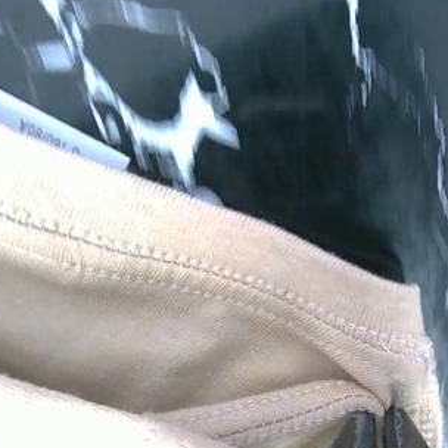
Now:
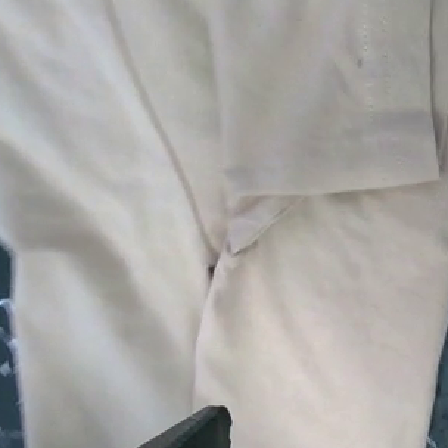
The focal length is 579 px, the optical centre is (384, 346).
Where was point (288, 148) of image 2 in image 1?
out of view
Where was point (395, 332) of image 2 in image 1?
out of view
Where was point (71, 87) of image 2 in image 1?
out of view
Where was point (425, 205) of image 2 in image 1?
out of view
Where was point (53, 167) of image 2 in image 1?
out of view
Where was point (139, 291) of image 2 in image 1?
out of view
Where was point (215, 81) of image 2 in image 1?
out of view
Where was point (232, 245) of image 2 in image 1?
out of view
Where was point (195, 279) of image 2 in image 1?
out of view
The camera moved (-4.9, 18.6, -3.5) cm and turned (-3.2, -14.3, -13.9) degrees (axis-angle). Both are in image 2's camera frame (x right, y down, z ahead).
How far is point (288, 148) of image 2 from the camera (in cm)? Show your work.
In image 1: out of view, so can't triangulate
Depth ≈ 24.3 cm
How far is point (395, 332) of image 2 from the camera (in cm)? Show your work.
In image 1: out of view, so can't triangulate
Depth ≈ 26.7 cm
